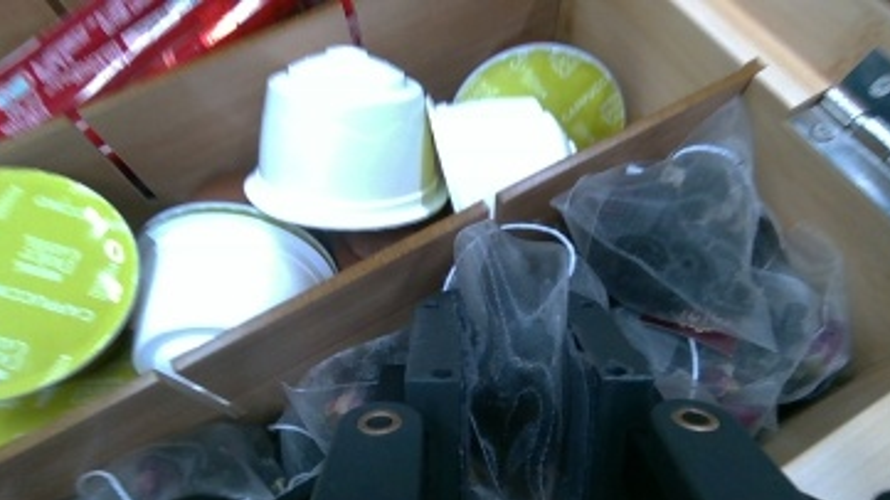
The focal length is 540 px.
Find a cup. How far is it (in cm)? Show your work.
Position in the image: (343, 176)
Opposite edges: (345, 48), (345, 230)
Size in the image = 230 − 48 = 182 px
Actual size ≈ 4.3 cm
Depth = focal length × actual size / size in the image = 540 × 4.3 / 182 = 12.8 cm
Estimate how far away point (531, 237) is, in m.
0.10
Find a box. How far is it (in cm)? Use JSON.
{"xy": [691, 52], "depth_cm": 13.1}
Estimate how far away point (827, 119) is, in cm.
11.6
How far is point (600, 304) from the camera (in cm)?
9.3
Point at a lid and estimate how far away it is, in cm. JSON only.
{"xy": [35, 242], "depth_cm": 11.5}
